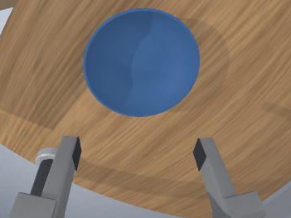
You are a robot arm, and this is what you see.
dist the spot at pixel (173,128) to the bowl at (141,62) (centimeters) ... 14.3
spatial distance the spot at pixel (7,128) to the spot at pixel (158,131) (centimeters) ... 29.3
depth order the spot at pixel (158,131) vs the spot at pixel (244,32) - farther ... spot at pixel (158,131)
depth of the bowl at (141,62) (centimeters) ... 24.9
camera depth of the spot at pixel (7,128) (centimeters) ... 29.5
